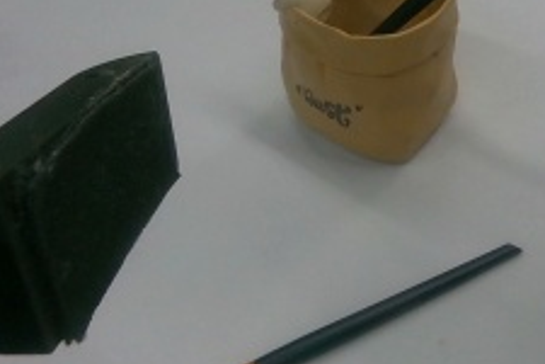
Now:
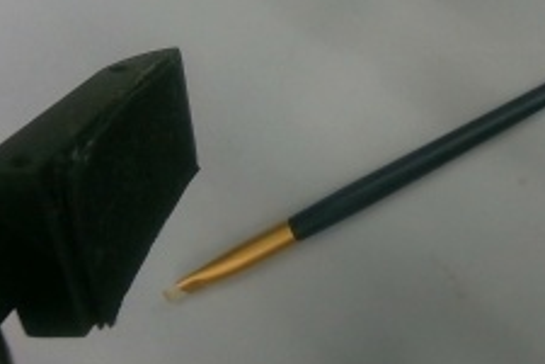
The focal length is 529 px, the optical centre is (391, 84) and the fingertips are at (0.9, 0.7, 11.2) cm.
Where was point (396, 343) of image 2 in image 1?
out of view
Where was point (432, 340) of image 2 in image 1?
out of view
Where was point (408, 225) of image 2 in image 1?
out of view
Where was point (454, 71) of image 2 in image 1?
[391, 261]
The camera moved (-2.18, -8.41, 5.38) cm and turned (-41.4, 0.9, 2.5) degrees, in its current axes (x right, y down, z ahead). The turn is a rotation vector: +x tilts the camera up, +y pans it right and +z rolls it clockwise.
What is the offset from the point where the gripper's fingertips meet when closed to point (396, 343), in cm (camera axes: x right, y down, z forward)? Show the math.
Same point in image 1: out of view, so can't triangulate
Depth by eye ≈ 14.6 cm
Right of the camera = (x - centre x) × depth / focal length = (396 - 391) × 14.6 / 529 = 0.1 cm
Down from the camera = (y - centre y) × depth / focal length = (343 - 84) × 14.6 / 529 = 7.1 cm
From the fingertips = (right, down, depth) - fingertips = (0.1, 7.1, 14.6) - (0.9, 0.7, 11.2) = (-0.8, 6.4, 3.4) cm
If I closed now, would that point be between the fingertips? no
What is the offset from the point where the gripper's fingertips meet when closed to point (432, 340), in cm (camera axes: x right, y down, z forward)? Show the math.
Same point in image 1: out of view, so can't triangulate
Depth by eye ≈ 14.6 cm
Right of the camera = (x - centre x) × depth / focal length = (432 - 391) × 14.6 / 529 = 1.1 cm
Down from the camera = (y - centre y) × depth / focal length = (340 - 84) × 14.6 / 529 = 7.1 cm
From the fingertips = (right, down, depth) - fingertips = (1.1, 7.1, 14.6) - (0.9, 0.7, 11.2) = (0.2, 6.4, 3.4) cm
If I closed now, would that point be between the fingertips? no
